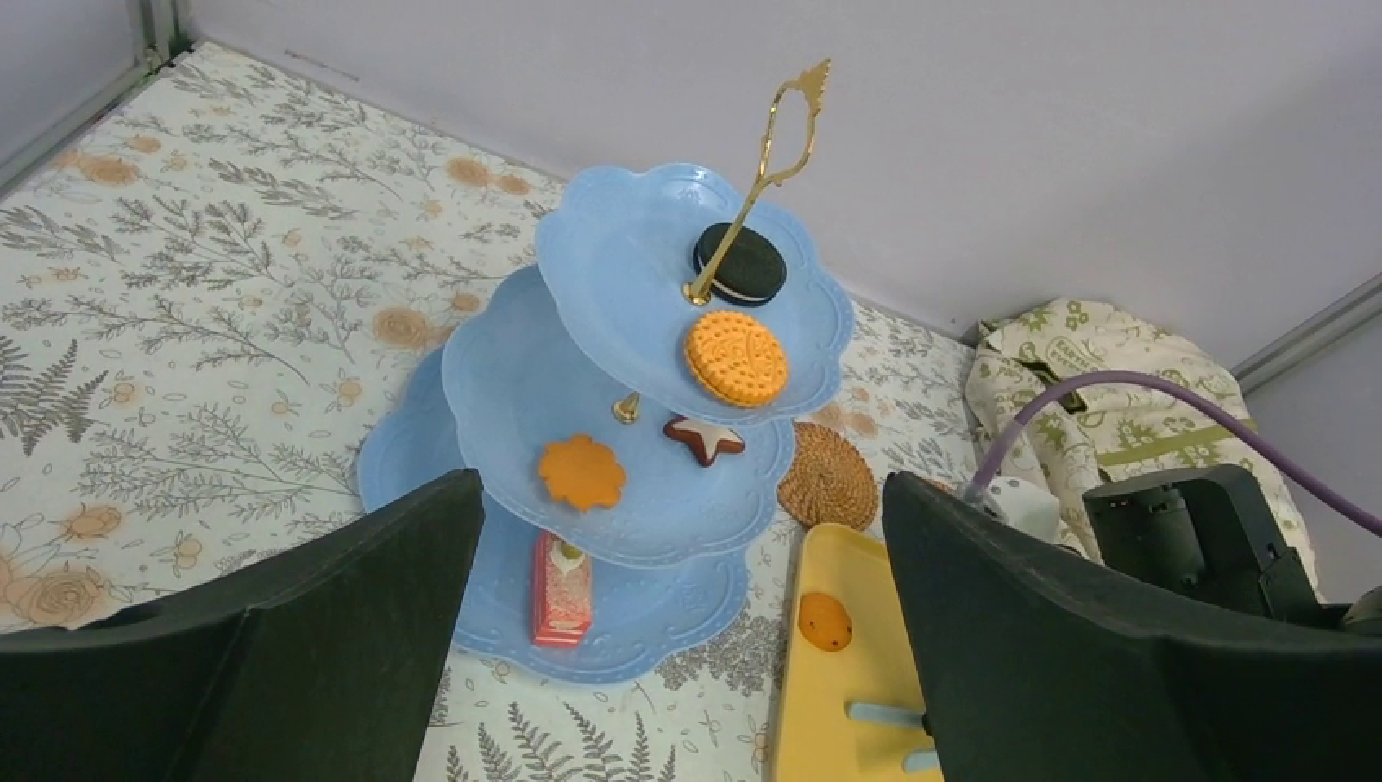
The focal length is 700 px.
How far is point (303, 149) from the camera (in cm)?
56.5
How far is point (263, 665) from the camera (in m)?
0.07
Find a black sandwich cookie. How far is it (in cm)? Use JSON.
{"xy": [750, 276], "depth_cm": 33.6}
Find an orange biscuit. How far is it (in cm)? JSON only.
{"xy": [735, 357], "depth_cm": 30.2}
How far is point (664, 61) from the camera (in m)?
0.61
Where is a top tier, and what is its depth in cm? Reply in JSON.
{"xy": [616, 240], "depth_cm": 32.4}
